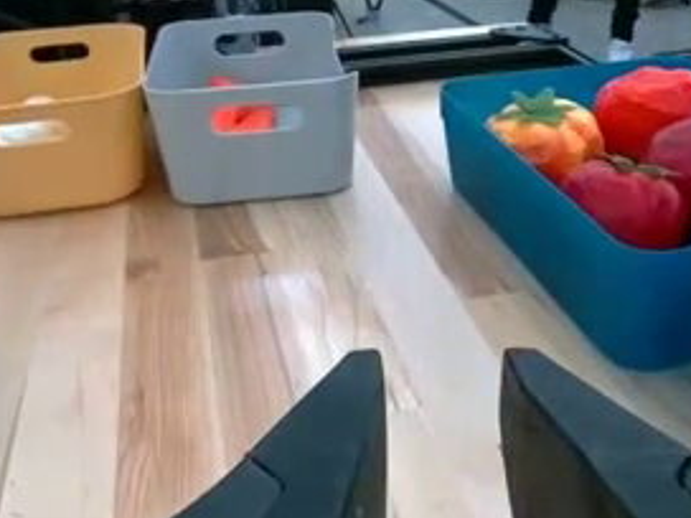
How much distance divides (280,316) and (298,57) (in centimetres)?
32.1

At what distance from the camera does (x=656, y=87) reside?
51.3 centimetres

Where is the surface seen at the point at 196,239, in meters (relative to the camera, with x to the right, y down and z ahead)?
(-0.091, -0.012, 0.512)

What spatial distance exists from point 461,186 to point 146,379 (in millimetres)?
255

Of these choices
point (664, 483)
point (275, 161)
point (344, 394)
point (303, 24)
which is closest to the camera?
point (664, 483)

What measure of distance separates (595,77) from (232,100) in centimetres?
25.2

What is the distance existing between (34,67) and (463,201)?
38.0cm

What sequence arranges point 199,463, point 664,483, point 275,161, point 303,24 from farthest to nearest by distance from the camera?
point 303,24, point 275,161, point 199,463, point 664,483

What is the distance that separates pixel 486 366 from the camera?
1.260ft

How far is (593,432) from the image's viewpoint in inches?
3.10

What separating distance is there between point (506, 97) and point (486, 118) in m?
0.02

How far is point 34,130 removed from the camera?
20.27 inches

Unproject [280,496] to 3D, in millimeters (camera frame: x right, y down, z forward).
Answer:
(-5, 19, 67)

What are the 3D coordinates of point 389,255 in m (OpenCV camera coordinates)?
(0.026, -0.002, 0.483)

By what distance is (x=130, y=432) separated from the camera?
35.5cm

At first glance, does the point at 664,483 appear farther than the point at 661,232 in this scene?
No

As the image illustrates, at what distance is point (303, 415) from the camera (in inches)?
3.29

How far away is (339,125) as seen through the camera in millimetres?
532

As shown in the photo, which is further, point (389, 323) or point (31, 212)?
point (31, 212)

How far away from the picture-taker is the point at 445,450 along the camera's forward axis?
33.5 centimetres

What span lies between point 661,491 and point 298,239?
1.450ft

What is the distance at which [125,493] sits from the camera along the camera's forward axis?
32.3 cm

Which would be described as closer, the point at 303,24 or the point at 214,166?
the point at 214,166
